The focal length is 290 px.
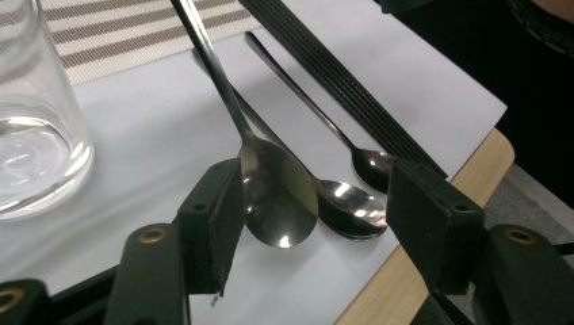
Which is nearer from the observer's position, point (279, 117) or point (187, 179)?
point (187, 179)

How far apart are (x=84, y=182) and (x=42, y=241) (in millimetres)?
33

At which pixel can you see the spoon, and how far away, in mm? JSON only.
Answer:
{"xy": [274, 197], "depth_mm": 128}

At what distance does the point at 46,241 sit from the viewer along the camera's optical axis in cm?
13.5

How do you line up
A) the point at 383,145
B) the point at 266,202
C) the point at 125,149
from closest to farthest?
the point at 266,202, the point at 125,149, the point at 383,145

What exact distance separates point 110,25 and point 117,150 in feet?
0.360

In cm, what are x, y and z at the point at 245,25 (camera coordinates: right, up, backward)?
(-3.7, 12.1, -25.7)

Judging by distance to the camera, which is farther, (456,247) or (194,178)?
(194,178)

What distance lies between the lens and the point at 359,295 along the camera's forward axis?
17.2 cm

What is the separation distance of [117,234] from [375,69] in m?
0.247

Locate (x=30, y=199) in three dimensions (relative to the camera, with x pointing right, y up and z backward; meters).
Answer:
(-0.124, -0.018, -0.140)

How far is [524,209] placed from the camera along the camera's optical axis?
4.419 feet

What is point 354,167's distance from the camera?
210 mm

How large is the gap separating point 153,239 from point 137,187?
10.8cm

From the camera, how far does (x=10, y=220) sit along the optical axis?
13.5 cm

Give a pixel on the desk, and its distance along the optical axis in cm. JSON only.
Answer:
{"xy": [155, 136], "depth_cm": 17.9}

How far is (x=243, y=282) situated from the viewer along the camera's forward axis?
15.0 centimetres

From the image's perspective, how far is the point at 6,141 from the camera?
0.151 m

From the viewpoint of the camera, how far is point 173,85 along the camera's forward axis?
0.202 meters
